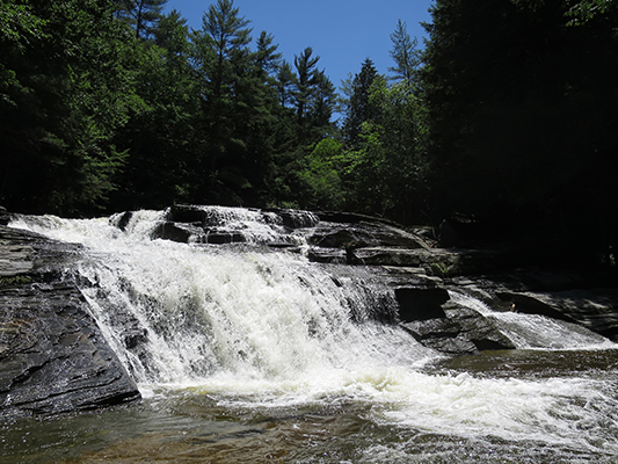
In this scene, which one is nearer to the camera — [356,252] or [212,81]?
[356,252]

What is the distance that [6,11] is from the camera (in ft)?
33.6

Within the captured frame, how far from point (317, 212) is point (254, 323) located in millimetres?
10971

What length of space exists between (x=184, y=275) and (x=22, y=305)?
7.90 ft

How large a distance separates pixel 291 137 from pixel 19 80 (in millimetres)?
22660

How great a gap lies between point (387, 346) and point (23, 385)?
604 centimetres

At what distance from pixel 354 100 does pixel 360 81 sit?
327cm

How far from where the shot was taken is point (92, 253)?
26.3 ft

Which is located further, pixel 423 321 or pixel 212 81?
pixel 212 81

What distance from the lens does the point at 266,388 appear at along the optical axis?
5274 mm

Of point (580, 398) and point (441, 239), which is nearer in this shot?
point (580, 398)

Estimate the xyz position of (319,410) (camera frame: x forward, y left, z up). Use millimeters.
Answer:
(4198, -106, -1817)

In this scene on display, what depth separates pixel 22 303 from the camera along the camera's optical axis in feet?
18.4

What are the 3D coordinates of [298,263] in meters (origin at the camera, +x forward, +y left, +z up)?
(9.51, 0.24, -0.74)

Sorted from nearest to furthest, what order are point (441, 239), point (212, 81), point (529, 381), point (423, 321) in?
point (529, 381), point (423, 321), point (441, 239), point (212, 81)

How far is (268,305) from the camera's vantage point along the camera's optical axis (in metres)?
7.52

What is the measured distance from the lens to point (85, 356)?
185 inches

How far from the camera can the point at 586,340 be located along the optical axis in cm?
957

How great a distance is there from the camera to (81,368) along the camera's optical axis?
451 centimetres

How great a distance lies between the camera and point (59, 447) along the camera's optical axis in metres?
3.02

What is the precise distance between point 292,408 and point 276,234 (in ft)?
32.3

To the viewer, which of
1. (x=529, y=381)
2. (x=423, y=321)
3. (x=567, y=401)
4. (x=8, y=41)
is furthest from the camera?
(x=8, y=41)

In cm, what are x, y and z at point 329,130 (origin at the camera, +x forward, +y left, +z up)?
(4326, -219, 1068)
